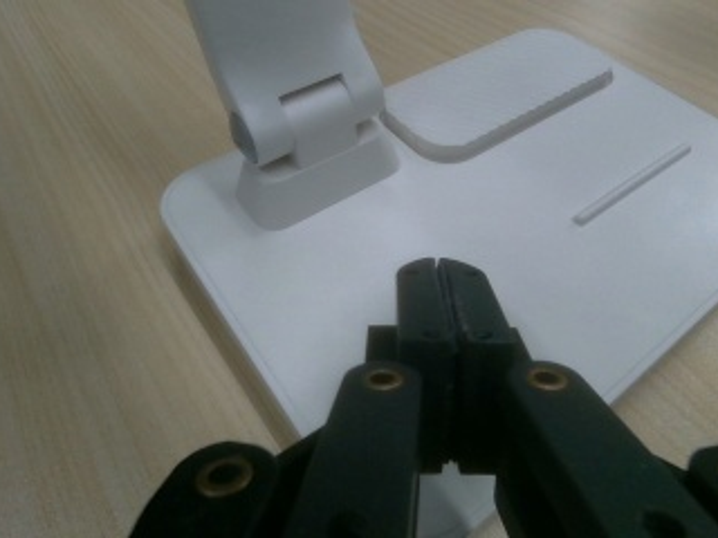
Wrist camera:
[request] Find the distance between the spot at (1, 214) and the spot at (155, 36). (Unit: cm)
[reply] roughly 12.1 centimeters
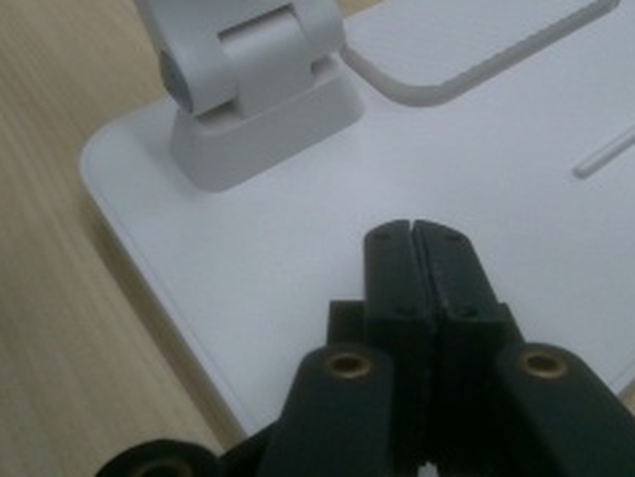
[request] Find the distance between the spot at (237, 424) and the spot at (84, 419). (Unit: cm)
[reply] roughly 3.8 centimeters
